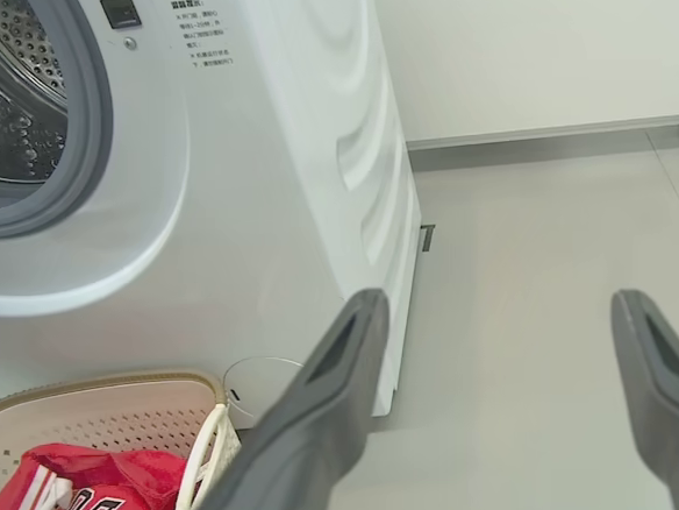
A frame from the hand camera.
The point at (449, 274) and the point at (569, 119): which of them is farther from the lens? the point at (569, 119)
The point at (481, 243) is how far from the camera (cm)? around 95.5 cm
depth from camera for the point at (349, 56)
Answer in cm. around 69.4 cm
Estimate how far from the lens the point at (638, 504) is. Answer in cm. around 49.0 cm
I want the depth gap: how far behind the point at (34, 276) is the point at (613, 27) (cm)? around 34.2 cm
